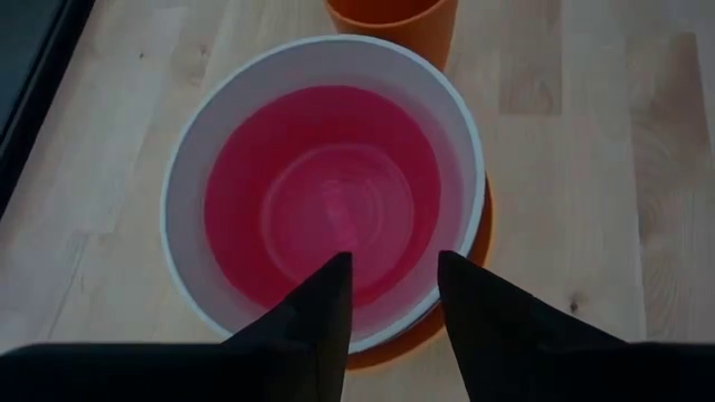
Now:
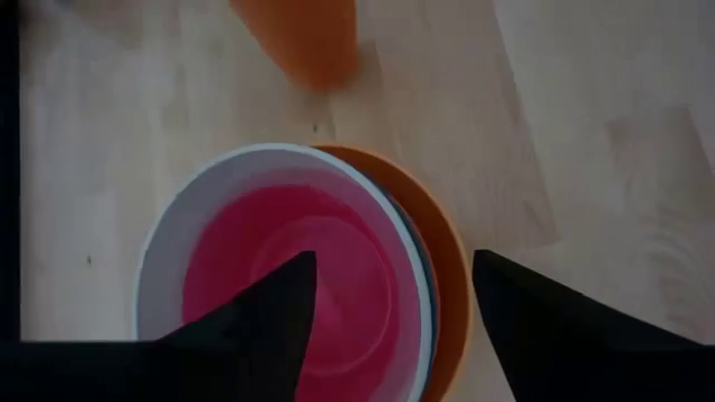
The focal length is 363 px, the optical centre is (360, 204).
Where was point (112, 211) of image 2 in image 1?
[178, 22]
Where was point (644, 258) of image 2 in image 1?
[628, 141]
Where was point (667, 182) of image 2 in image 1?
[663, 89]
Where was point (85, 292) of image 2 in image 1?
[128, 79]
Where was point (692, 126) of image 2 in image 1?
[694, 54]
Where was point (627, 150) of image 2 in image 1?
[637, 61]
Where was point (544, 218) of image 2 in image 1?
[554, 96]
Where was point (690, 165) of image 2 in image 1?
[685, 81]
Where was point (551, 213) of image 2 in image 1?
[560, 94]
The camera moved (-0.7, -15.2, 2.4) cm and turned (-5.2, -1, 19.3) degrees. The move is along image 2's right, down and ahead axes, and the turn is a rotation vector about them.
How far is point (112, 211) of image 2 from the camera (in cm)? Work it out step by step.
In image 1: (178, 22)
Lens distortion: small
Corrected for the turn = (178, 22) rotated by (5.2, 1, -19.3) degrees = (121, 55)
Shift in y = 55 - 211 = -156 px
Pixels from centre = 55 - 204 = -149 px
Depth = (focal length * move down - pixels from centre * move ahead) / shift = (363 * (-15.2) - (-149) * 2.4) / (-156) = (-5517.6 - (-357.6)) / (-156) = -5160 / (-156) = 33.1 cm
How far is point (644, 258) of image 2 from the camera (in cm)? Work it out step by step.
In image 1: (628, 141)
Lens distortion: small
Corrected for the turn = (628, 141) rotated by (5.2, 1, -19.3) degrees = (603, 15)
Shift in y = 15 - 258 = -243 px
Pixels from centre = 15 - 204 = -189 px
Depth = (focal length * move down - pixels from centre * move ahead) / shift = (363 * (-15.2) - (-189) * 2.4) / (-243) = (-5517.6 - (-453.6)) / (-243) = -5064 / (-243) = 20.8 cm
